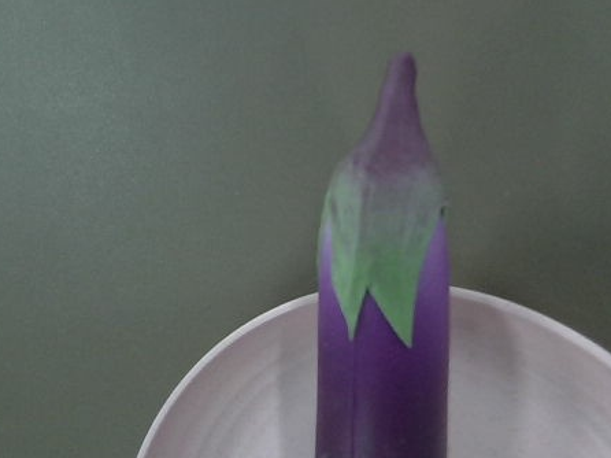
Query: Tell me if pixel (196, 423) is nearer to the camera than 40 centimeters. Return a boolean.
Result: true
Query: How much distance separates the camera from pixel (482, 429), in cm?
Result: roughly 22 centimeters
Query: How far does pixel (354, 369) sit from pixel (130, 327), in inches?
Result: roughly 5 inches
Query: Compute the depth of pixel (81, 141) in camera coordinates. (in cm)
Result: roughly 28 centimeters
